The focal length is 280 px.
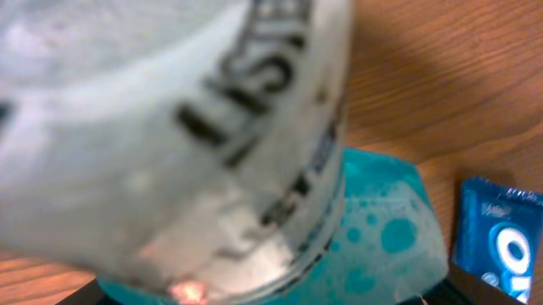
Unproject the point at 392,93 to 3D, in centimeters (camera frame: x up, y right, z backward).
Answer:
(5.0, 10.7, -23.8)

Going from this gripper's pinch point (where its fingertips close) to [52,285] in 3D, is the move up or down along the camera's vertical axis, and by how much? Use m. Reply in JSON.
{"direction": "down", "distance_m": 0.069}

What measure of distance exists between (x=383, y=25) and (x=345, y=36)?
0.036 metres

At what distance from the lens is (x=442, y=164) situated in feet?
0.760

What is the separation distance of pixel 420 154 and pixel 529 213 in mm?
101

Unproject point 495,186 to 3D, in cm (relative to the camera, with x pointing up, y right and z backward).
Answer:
(-3.0, 18.9, -22.8)

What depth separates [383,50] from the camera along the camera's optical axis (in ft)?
0.795

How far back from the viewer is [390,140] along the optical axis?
0.233m

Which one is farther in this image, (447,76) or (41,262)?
(447,76)

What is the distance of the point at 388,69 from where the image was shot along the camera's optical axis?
24.0 centimetres

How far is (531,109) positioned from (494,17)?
0.090m

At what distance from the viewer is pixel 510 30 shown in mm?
249

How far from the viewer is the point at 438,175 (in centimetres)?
23.0

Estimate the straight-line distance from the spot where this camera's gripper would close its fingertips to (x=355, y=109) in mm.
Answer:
173

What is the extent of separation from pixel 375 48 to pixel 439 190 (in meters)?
0.134

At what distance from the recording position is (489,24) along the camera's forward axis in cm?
24.9

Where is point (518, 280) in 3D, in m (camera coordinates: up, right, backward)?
(-0.103, 0.200, -0.219)

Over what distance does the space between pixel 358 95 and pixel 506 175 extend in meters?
0.143

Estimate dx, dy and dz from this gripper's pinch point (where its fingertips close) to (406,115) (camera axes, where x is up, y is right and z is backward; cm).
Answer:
(6.5, 11.9, -14.1)

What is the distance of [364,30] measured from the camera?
0.244m

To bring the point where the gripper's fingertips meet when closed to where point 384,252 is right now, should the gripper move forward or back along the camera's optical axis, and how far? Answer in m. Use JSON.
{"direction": "back", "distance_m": 0.035}

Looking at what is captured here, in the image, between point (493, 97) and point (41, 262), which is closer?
point (41, 262)

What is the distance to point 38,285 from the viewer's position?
211 millimetres

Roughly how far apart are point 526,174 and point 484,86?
83 mm
